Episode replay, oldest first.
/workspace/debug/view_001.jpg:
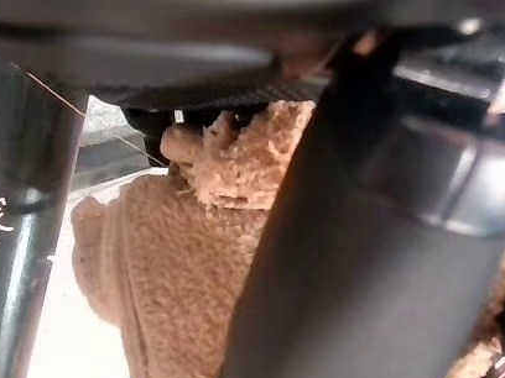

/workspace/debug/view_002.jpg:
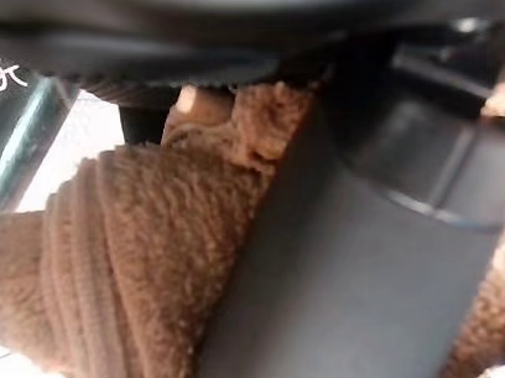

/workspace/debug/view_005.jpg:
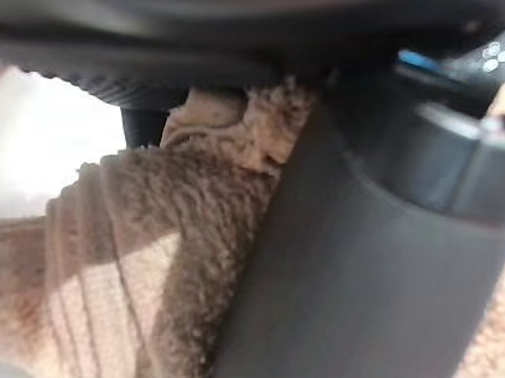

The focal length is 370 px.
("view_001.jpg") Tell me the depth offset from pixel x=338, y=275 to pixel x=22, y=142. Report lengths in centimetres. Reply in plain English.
From the camera, pixel x=22, y=142 is more distant than pixel x=338, y=275 by 14.0 cm.
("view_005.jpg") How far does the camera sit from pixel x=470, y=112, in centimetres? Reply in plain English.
The camera sees pixel x=470, y=112 at a depth of 5.5 cm.
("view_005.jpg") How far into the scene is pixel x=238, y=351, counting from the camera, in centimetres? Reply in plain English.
The estimated depth of pixel x=238, y=351 from the camera is 7.0 cm.
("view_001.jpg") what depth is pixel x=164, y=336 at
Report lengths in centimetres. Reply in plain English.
Along the camera's viewing axis, pixel x=164, y=336 is 10.8 cm out.
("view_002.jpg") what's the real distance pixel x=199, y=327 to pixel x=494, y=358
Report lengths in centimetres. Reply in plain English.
The real-world distance between pixel x=199, y=327 and pixel x=494, y=358 is approximately 6.6 cm.
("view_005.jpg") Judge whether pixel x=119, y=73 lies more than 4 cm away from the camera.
yes
